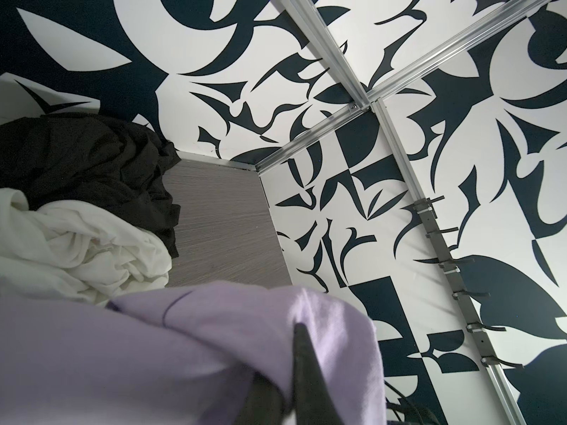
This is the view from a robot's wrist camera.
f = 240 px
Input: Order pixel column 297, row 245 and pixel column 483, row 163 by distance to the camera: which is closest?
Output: Pixel column 483, row 163.
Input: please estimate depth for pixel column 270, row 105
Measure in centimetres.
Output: Approx. 60.6 cm.
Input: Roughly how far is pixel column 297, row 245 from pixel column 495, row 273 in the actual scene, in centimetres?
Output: Approx. 55.2 cm.
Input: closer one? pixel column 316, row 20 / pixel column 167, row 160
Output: Pixel column 316, row 20.
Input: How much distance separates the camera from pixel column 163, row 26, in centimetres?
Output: Approx. 33.6 cm.
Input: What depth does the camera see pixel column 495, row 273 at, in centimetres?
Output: Approx. 59.7 cm.
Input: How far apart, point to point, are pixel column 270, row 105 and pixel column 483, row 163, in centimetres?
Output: Approx. 55.8 cm.
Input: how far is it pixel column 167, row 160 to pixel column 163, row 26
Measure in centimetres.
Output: Approx. 24.5 cm.
